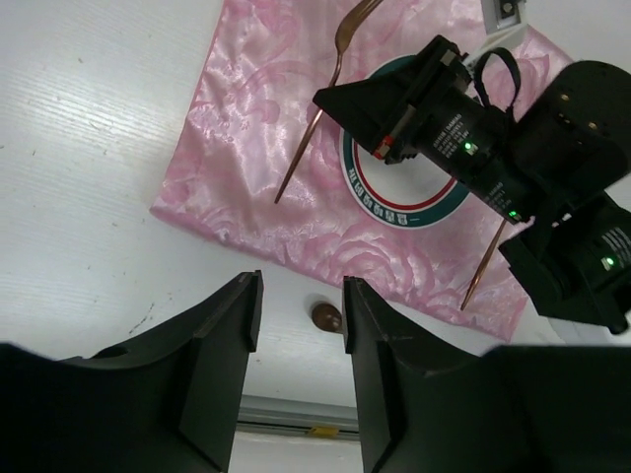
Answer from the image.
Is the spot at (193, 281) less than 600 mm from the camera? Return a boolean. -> true
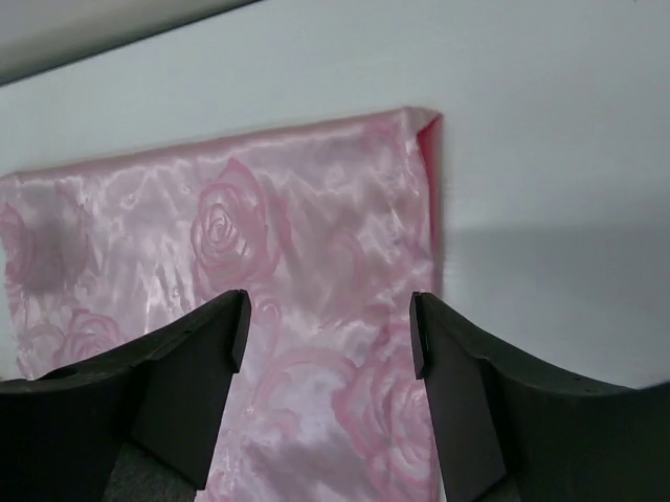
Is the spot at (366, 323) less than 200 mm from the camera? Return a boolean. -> false
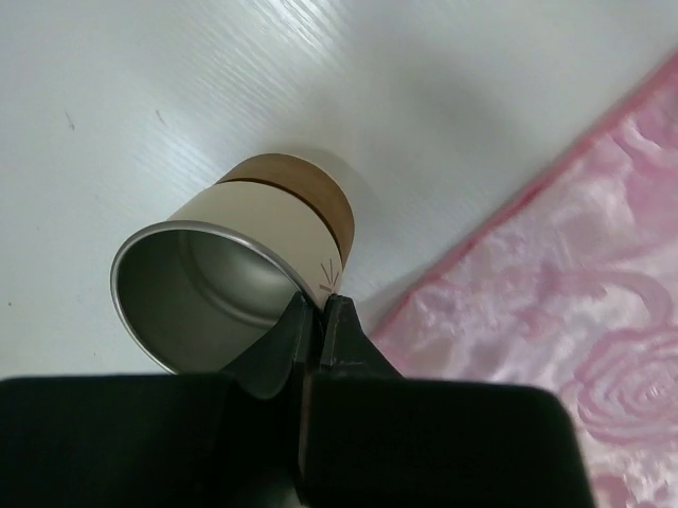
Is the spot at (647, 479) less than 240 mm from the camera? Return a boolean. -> false
